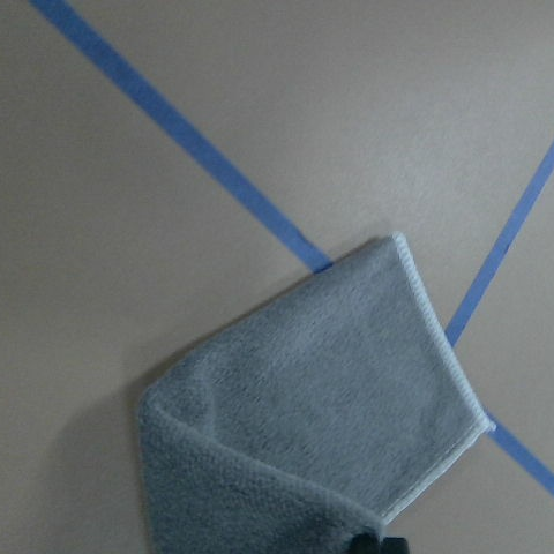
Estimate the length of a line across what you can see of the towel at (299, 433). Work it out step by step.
Physical size ~ 16.1 cm
Opposite edges: (150, 519), (450, 347)
Size in the image = sqrt((450 - 150)**2 + (519 - 347)**2) = 346 px
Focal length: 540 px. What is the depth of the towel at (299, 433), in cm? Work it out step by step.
Depth = focal length * physical size / size in the image = 540 * 16.1 / 346 = 25.1 cm
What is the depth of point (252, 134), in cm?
23.6
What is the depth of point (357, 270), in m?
0.257
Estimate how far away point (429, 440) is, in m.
0.274
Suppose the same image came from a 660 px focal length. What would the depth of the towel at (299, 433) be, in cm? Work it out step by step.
Depth = focal length * physical size / size in the image = 660 * 16.1 / 346 = 30.7 cm
